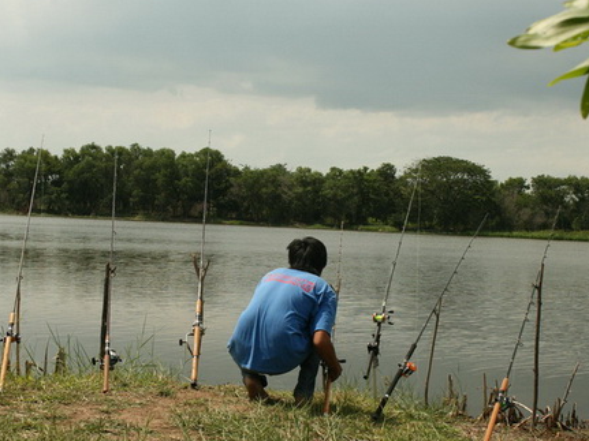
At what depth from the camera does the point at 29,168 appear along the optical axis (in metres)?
69.6

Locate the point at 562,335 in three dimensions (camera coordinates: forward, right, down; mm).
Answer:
(15553, 5869, 2515)

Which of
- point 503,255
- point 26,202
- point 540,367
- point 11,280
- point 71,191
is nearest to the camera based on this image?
point 540,367

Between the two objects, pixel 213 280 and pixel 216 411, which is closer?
pixel 216 411

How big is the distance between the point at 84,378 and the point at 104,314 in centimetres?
117

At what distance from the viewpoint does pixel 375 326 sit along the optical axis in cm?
1473

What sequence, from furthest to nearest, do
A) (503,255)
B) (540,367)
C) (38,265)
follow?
(503,255) > (38,265) > (540,367)

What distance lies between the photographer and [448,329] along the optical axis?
51.0 feet

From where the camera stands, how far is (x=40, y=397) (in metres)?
5.22

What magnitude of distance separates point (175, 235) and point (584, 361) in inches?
1635

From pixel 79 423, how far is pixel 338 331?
10.1m

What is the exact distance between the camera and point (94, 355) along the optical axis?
35.9ft

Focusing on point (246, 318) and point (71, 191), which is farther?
point (71, 191)

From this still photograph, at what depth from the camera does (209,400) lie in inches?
222

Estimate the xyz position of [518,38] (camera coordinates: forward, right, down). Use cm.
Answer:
(104, 32, -26)

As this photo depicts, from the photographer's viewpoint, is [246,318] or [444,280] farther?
[444,280]

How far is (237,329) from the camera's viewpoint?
5675 mm

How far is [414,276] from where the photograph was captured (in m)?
27.8

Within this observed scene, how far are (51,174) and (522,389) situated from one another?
218ft

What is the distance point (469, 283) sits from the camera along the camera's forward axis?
85.8ft

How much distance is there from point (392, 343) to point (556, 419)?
6.40 m

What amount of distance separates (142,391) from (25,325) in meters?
8.24

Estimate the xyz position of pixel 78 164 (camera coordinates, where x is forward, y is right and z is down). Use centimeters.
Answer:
(7401, -2210, -573)
